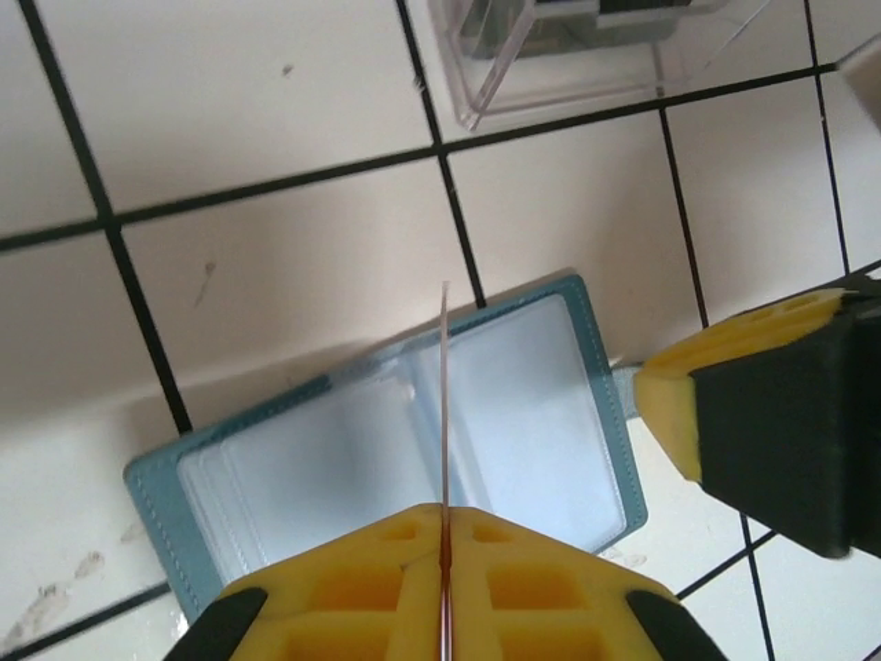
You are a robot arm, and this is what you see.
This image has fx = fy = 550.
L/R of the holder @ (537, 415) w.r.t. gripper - right
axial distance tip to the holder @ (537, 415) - 3.7 in
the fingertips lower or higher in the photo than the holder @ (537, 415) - lower
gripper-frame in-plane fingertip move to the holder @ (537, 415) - right 1.3 in, down 1.6 in
